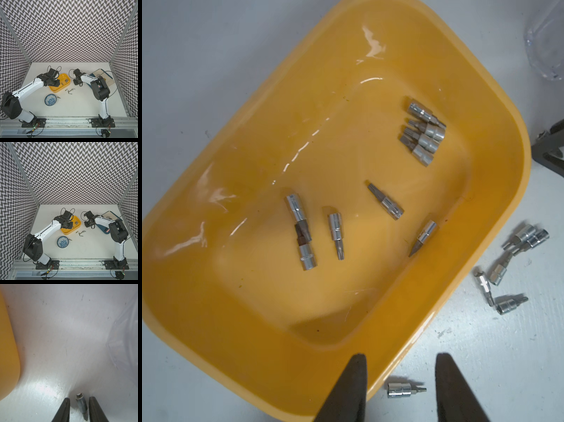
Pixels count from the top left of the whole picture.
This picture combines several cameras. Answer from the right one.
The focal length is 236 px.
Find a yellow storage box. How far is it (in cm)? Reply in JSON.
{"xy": [257, 292], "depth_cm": 19.8}
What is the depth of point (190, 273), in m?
0.17
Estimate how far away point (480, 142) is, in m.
0.21
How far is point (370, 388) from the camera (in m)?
0.15
